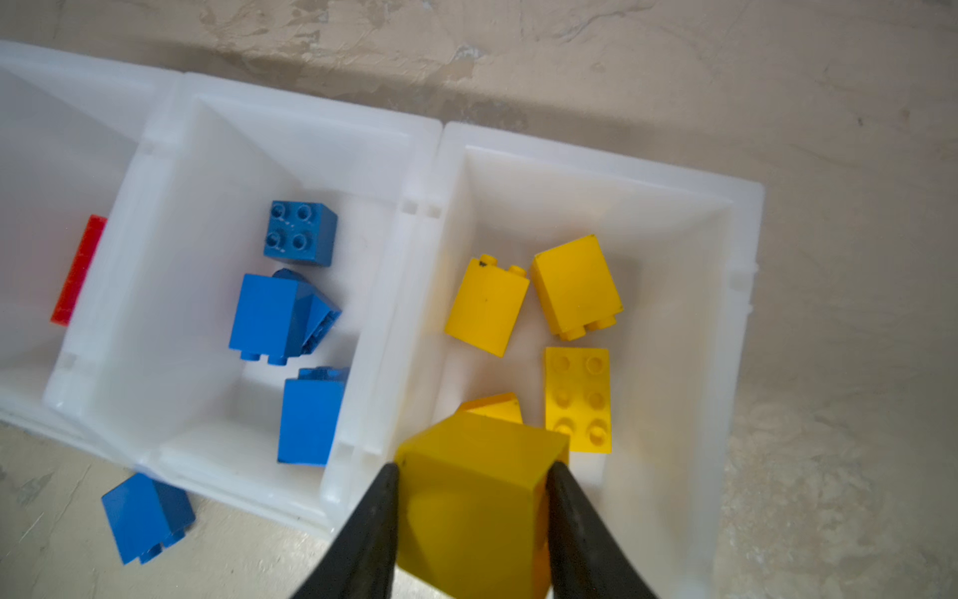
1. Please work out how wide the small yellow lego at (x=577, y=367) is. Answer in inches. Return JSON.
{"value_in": 1.2}
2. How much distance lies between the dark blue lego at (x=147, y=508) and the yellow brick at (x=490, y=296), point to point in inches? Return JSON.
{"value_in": 8.7}
